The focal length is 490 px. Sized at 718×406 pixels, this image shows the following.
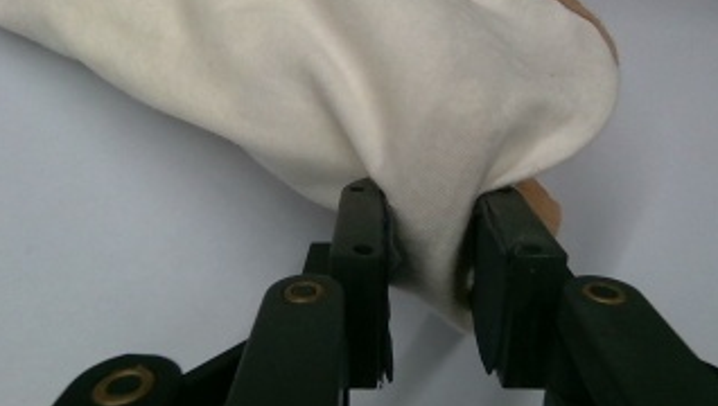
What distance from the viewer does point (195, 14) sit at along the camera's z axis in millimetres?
130

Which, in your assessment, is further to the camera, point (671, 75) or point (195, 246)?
point (671, 75)

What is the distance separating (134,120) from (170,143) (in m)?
0.017

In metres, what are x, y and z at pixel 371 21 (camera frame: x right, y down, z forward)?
(0.003, -0.038, 0.104)

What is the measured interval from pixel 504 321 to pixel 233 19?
9.4 cm

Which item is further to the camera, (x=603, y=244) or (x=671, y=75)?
(x=671, y=75)

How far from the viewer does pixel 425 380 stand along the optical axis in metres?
0.124

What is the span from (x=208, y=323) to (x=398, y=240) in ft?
0.206

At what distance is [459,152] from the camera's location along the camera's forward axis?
9.6 cm

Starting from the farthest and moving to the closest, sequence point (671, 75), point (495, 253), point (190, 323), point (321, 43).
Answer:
point (671, 75)
point (190, 323)
point (321, 43)
point (495, 253)

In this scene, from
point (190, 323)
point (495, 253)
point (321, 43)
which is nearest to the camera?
point (495, 253)

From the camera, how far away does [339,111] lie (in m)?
0.107

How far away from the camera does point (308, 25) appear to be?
11.2cm

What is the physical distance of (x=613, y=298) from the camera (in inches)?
2.77

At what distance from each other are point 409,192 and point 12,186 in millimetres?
133

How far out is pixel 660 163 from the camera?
15.0 cm

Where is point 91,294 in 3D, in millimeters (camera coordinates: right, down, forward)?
(-75, 26, 141)

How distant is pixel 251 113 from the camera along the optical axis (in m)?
0.120

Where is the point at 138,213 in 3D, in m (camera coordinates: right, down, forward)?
(-0.067, 0.003, 0.153)

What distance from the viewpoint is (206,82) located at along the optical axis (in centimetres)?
12.8

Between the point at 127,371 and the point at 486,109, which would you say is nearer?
the point at 127,371

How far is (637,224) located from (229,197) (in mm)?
124

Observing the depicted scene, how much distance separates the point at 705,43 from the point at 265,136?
166 mm
